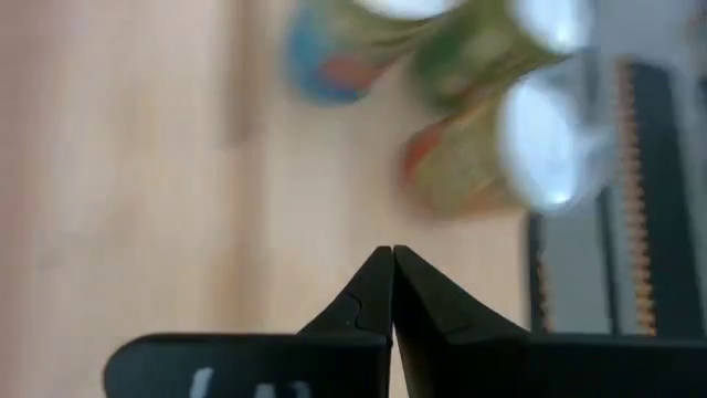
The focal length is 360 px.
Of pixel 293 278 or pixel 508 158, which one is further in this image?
pixel 293 278

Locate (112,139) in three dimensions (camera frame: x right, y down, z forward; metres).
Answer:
(-0.154, -0.039, 0.222)

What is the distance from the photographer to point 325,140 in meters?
0.225

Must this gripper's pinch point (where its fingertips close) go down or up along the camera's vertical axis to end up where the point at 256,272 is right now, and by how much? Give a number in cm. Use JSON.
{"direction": "down", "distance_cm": 2.1}

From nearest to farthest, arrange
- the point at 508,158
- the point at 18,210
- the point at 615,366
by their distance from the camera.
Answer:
the point at 615,366 < the point at 508,158 < the point at 18,210

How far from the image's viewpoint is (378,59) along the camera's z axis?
177 mm

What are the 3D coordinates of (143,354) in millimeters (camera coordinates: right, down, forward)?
(-21, 15, 34)

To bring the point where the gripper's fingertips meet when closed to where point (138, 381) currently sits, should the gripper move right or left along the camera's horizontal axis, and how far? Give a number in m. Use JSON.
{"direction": "left", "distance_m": 0.032}

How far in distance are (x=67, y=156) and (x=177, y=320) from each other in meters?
0.119

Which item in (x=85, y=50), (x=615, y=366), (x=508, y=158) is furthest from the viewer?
(x=85, y=50)

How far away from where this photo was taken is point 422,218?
24.3cm

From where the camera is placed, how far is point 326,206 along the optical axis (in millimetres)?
220

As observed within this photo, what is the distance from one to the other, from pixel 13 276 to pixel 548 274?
374 millimetres

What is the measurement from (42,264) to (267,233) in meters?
0.130

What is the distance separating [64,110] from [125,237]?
85 mm

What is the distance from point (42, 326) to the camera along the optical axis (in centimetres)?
19.9

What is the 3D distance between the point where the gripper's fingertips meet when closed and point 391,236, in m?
0.124

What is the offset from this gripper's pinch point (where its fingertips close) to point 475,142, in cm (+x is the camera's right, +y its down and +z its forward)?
(4.4, -4.7, 5.7)

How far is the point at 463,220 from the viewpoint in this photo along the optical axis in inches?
10.02

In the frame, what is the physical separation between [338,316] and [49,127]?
9.53 inches

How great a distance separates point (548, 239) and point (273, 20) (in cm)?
28.2

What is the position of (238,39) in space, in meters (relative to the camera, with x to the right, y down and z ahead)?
(-0.088, -0.119, 0.259)

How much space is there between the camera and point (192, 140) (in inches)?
9.43

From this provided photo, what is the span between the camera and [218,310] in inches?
9.16

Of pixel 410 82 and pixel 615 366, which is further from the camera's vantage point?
pixel 410 82

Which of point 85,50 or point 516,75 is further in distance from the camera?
point 85,50

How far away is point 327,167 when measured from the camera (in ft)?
0.732
